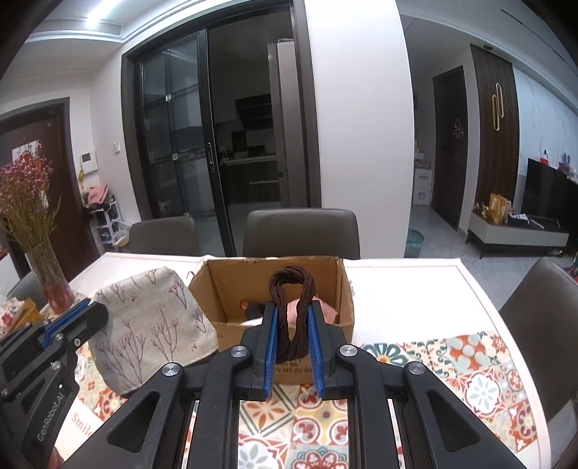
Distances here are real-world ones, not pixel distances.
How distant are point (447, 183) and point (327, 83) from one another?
2416mm

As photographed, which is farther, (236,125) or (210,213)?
(236,125)

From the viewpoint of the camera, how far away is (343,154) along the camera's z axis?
1.273m

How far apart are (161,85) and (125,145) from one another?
597mm

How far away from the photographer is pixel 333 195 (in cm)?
139.3

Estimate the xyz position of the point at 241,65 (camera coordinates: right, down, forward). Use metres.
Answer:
(-0.755, -2.696, 2.787)

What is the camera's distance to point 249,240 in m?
0.746

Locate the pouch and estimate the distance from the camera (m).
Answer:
(153, 319), 0.131 m

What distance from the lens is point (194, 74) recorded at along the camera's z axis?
4.114 feet

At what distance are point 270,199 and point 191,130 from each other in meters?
2.092

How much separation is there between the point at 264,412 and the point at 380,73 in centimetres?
154.2

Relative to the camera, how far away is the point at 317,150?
129.1cm

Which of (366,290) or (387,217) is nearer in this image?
(366,290)

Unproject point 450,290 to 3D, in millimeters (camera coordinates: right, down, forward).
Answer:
(404, 133, 446)

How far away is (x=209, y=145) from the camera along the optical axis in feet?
4.796

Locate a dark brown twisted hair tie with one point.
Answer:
[292,289]

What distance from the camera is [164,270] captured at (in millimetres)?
143

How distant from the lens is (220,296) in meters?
0.409

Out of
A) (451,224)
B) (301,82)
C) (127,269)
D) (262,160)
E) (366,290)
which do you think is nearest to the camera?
(366,290)
